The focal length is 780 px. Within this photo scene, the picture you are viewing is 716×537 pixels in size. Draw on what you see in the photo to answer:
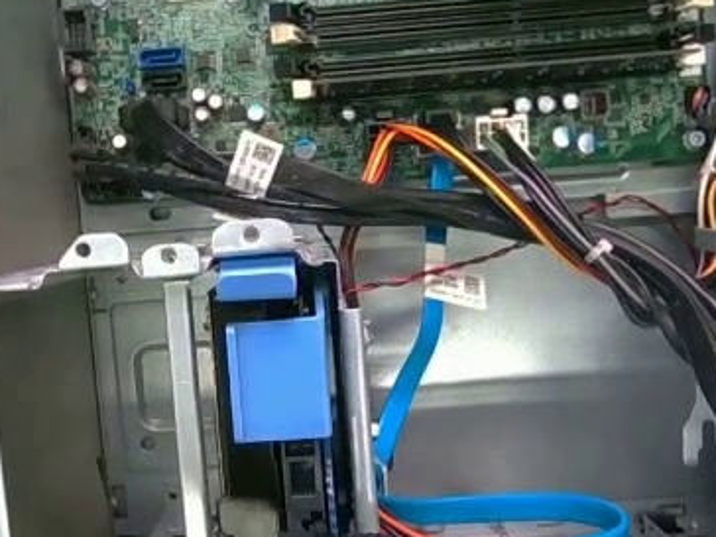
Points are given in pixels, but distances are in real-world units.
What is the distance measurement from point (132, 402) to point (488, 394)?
149mm

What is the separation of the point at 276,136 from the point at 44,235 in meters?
0.10

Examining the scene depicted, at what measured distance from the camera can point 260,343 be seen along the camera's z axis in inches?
6.53

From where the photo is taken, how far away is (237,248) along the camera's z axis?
16.3 centimetres

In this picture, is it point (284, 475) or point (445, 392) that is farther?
point (445, 392)

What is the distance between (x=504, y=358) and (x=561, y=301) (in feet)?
0.11

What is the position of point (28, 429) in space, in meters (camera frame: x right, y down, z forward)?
(-0.099, 0.049, 0.227)

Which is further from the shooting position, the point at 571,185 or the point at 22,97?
the point at 571,185

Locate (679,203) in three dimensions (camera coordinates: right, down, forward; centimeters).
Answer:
(12.6, -2.6, 32.1)

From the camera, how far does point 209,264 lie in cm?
16.6

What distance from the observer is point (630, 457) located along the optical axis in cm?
33.8

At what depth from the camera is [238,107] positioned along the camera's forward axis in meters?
0.30

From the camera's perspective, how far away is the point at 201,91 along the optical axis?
0.957ft

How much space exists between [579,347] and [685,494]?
0.08m

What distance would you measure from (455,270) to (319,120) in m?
0.08

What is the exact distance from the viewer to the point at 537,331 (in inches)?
13.10

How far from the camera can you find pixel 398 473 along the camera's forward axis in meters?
0.33

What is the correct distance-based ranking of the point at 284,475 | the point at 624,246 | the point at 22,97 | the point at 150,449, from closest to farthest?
the point at 284,475
the point at 22,97
the point at 624,246
the point at 150,449

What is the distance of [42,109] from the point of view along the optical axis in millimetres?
256

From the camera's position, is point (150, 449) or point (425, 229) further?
point (150, 449)

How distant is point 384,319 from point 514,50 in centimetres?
11.7

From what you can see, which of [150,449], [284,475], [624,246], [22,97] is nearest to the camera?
[284,475]

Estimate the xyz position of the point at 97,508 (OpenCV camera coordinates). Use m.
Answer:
(-0.100, 0.092, 0.290)
